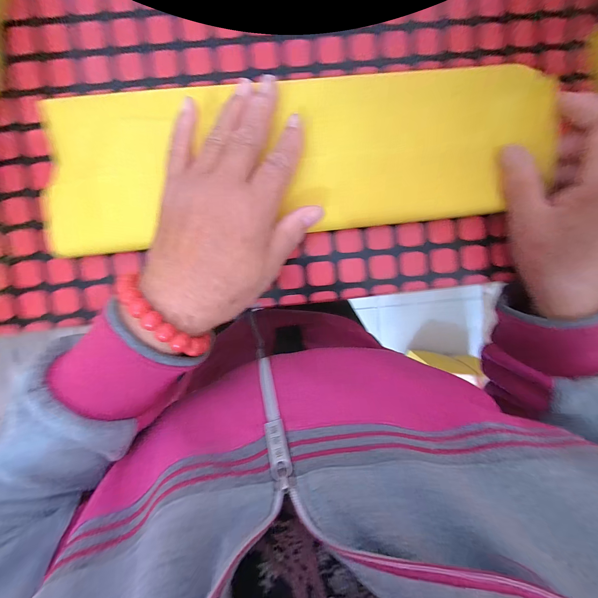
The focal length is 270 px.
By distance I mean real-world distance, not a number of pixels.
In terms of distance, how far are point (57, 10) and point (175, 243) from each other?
0.229 m

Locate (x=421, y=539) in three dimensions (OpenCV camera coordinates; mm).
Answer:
(59, 117, 129)

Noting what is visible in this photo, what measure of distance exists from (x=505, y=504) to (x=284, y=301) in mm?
181

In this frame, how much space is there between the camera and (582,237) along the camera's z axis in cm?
17.4

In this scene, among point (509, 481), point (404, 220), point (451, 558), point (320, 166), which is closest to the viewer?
point (451, 558)

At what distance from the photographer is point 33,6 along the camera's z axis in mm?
205

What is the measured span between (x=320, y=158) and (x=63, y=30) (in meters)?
0.228

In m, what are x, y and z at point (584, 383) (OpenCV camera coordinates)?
(0.228, 0.067, 0.212)

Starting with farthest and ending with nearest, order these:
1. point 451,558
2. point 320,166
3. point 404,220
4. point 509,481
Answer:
point 404,220 > point 320,166 > point 509,481 > point 451,558

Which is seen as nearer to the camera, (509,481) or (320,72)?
(509,481)

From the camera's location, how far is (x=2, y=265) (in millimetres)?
213

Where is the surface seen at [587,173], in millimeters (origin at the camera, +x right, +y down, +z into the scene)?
(183, -80, 168)

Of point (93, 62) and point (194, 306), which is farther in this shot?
point (93, 62)

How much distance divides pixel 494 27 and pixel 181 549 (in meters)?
0.405

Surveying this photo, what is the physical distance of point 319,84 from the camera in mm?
204

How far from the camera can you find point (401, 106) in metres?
0.207

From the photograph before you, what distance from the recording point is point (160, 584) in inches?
4.44

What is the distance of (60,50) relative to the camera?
0.210 meters

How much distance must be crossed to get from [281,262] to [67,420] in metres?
0.158

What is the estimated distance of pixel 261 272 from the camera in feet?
0.552

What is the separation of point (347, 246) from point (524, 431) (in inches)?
6.87

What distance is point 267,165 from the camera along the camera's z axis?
0.164 metres

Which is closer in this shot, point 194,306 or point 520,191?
point 194,306
